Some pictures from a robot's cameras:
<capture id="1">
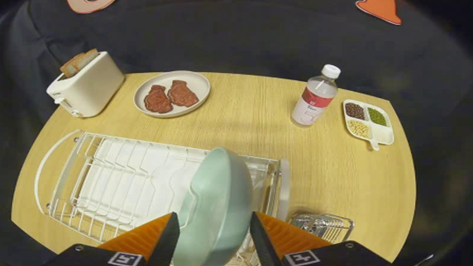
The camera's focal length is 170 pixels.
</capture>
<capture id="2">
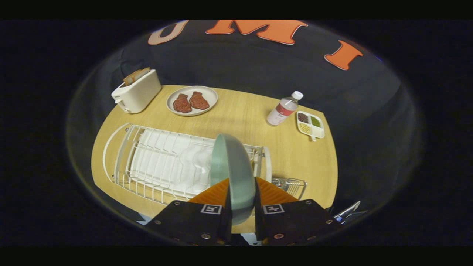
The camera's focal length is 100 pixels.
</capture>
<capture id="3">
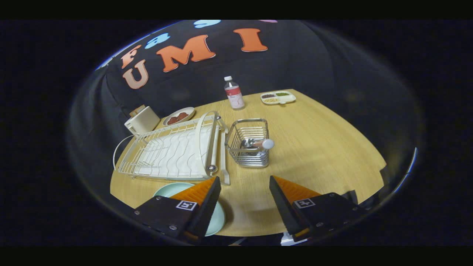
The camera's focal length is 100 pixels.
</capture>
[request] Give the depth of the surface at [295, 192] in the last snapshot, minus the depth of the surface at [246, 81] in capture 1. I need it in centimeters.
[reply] -39.6
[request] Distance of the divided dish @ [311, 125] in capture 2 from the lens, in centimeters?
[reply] 43.8
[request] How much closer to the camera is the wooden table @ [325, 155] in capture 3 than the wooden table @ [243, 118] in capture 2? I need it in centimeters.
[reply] 20.3
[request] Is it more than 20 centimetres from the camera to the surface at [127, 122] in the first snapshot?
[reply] Yes
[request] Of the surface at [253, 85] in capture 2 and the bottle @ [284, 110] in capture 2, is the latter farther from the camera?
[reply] No
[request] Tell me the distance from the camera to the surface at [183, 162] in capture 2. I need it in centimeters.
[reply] 27.6
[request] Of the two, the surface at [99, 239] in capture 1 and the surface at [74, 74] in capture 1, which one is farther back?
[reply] surface at [74, 74] in capture 1
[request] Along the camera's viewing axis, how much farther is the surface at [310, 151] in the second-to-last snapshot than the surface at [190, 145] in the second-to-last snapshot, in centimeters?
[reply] 7.9
